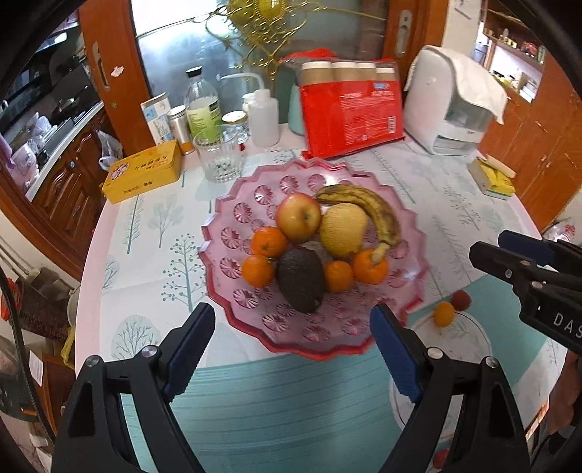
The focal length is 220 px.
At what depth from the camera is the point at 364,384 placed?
0.732 ft

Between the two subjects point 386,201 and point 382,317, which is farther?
point 386,201

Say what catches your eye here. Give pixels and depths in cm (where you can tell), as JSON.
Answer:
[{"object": "banana", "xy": [367, 209], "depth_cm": 28.2}, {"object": "avocado", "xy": [301, 279], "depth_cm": 23.6}, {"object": "yellow pear", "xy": [343, 234], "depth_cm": 26.2}, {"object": "yellow tin", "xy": [144, 170], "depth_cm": 36.2}, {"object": "apple", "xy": [298, 217], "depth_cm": 27.8}, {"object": "drinking glass", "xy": [218, 160]}]

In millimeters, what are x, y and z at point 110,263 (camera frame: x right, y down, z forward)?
(-320, 29, 305)

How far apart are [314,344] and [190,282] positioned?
0.642 feet

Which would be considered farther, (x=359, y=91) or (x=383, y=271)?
(x=359, y=91)

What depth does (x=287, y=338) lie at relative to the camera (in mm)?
201

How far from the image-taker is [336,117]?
36.2 centimetres

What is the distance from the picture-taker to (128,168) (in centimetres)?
37.1

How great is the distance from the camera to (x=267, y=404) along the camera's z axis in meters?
0.21

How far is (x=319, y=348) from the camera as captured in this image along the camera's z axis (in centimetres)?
18.8

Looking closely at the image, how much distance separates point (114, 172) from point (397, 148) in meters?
0.67

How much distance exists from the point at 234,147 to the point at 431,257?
1.269 ft

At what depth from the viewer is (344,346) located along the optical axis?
0.615ft

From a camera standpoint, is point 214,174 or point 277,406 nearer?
point 277,406

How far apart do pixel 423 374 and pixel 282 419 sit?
8.50 inches

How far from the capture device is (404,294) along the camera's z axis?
22.4cm

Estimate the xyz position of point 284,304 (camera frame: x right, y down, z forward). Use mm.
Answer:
(-5, 68, 257)
